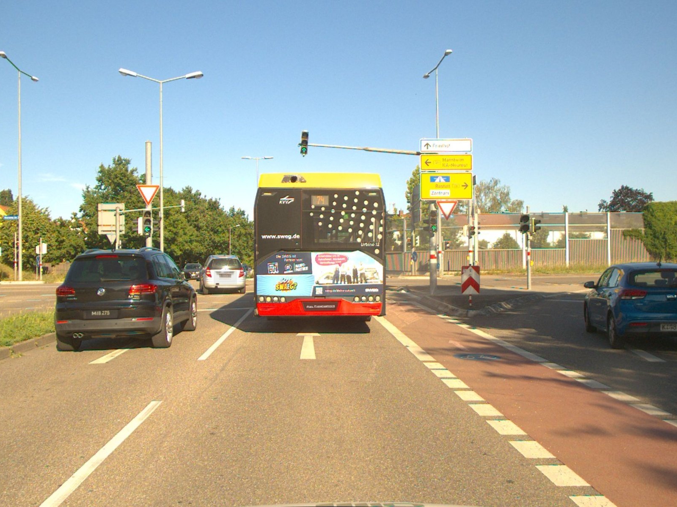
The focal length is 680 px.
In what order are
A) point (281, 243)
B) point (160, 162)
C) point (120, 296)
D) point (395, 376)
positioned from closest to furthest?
point (395, 376), point (120, 296), point (281, 243), point (160, 162)

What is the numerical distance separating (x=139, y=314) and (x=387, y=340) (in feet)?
14.7

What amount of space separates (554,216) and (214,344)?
5393cm

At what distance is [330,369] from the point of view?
9293mm

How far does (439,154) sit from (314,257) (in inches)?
566

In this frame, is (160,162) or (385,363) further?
(160,162)

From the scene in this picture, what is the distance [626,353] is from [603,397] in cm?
386

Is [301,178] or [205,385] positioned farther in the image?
[301,178]

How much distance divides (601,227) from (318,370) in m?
66.7

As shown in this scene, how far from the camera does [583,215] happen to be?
61367 millimetres

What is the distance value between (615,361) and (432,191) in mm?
16176

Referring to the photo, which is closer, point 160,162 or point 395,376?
point 395,376

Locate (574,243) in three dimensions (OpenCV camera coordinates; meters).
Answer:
(21.02, -0.80, 61.02)

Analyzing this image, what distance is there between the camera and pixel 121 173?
77.6 m

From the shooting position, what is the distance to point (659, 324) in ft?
35.8

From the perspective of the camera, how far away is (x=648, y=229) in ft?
203

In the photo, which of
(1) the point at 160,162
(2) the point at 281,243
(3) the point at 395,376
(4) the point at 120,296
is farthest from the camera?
(1) the point at 160,162

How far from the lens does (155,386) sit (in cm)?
816

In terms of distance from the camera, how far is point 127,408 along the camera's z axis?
6994mm

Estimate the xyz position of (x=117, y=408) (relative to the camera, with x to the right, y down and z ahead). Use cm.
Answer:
(-227, 152, 701)

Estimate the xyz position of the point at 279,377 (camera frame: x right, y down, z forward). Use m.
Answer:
(-0.76, 1.52, 8.77)

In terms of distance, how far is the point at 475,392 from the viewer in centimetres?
781

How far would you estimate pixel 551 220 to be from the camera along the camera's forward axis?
60985 millimetres
